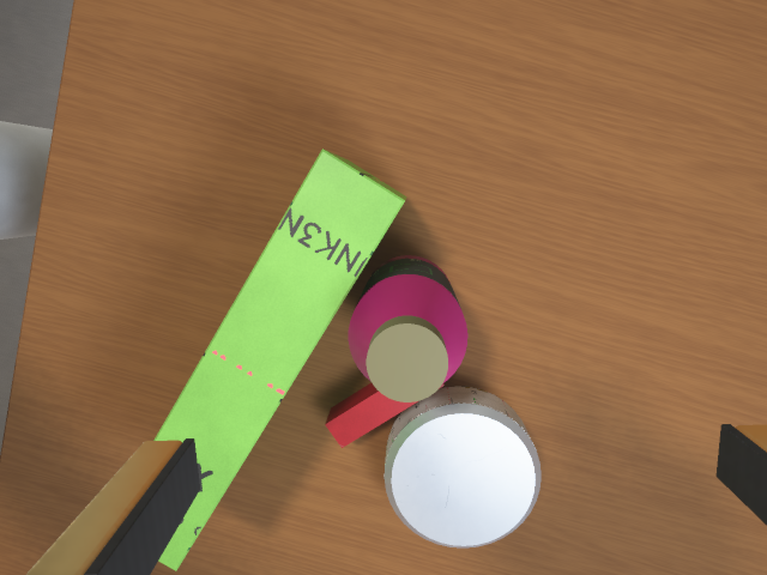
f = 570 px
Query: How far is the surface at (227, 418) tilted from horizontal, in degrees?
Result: 0
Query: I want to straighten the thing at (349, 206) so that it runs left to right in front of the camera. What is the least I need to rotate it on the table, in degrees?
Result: 58
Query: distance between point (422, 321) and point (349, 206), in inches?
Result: 2.1
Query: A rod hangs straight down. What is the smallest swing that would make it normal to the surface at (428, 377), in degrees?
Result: 0
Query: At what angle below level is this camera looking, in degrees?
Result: 80
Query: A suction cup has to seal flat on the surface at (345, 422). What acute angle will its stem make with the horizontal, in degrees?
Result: 89
